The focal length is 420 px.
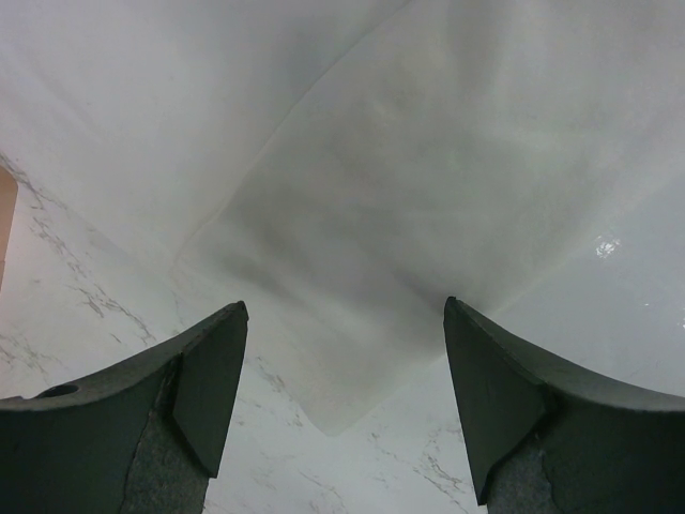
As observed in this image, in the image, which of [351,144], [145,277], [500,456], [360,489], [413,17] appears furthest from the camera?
[360,489]

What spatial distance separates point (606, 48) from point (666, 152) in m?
0.033

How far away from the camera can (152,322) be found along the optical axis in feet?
0.718

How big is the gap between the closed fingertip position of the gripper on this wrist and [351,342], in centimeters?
3.7

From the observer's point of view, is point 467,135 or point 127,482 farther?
point 467,135

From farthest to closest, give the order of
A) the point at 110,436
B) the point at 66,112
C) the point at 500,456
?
1. the point at 66,112
2. the point at 500,456
3. the point at 110,436

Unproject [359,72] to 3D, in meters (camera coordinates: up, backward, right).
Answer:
(0.056, -0.126, 0.003)

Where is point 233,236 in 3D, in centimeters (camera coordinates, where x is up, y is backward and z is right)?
(0.9, -17.3, -4.7)

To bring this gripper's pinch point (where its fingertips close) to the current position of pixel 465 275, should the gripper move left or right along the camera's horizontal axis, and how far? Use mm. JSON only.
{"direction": "right", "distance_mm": 43}

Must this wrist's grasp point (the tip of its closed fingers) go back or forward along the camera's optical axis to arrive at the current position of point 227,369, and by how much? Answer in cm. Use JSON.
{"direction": "back", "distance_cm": 2.5}

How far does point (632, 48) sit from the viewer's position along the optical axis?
4.07 inches

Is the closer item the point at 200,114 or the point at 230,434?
the point at 200,114

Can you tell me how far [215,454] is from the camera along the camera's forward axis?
0.115 m

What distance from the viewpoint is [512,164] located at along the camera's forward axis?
0.126 metres

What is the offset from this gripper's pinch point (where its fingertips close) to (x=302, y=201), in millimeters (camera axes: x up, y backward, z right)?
(39, -5, -15)

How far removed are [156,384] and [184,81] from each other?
110 millimetres

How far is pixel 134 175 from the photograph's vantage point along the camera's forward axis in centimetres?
17.4

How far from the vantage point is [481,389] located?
0.354ft

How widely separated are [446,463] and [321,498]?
94 mm

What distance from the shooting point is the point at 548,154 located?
0.398 feet

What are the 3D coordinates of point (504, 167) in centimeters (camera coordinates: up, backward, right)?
(2.8, -12.7, 4.7)

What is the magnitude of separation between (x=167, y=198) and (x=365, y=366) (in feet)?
0.365

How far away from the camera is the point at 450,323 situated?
141mm

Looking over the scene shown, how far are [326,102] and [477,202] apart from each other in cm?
5.8

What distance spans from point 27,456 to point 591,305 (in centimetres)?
15.0

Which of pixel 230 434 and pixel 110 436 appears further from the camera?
pixel 230 434

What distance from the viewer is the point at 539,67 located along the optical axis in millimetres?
111
